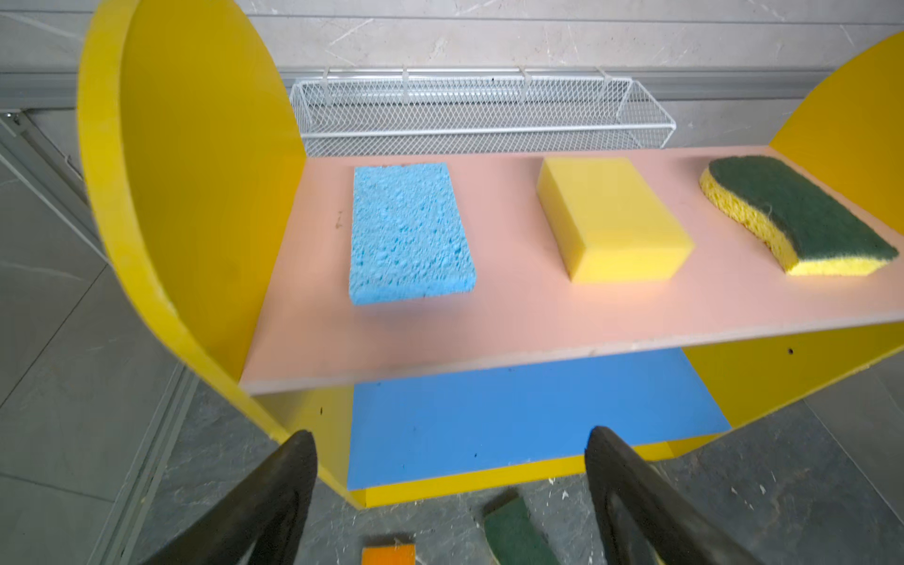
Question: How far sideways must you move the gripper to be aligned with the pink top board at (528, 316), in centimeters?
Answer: right: 4.6

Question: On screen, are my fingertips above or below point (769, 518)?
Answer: above

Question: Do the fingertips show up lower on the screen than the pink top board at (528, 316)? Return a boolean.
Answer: true

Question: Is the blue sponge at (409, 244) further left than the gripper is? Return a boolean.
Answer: true

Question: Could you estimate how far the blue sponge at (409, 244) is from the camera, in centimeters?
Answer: 20.3

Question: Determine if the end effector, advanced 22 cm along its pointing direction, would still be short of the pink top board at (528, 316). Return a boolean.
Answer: false

